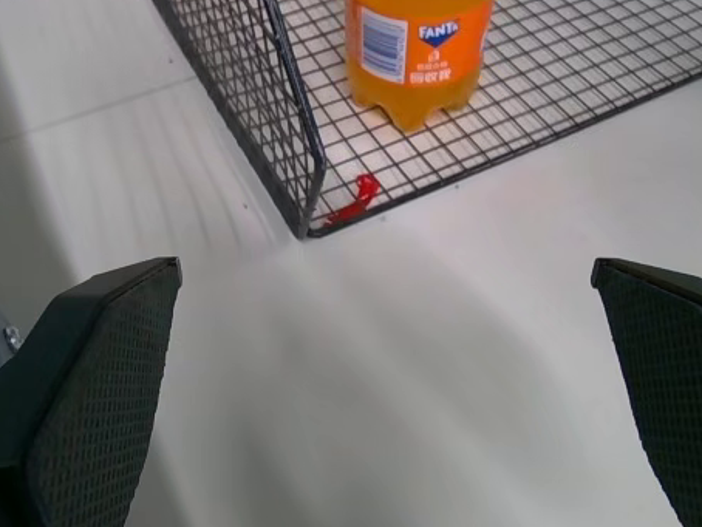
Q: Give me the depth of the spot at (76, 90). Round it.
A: The spot at (76, 90) sits about 0.30 meters away.
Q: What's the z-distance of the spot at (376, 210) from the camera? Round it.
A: 0.26 meters from the camera.
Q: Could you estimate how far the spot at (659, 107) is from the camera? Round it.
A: Estimated at 0.30 meters.
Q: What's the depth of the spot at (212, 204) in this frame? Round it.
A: It's about 0.26 meters away.
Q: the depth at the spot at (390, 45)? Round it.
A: 0.24 meters.
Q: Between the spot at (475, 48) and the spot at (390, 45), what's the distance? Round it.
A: Estimated: 0.04 meters.
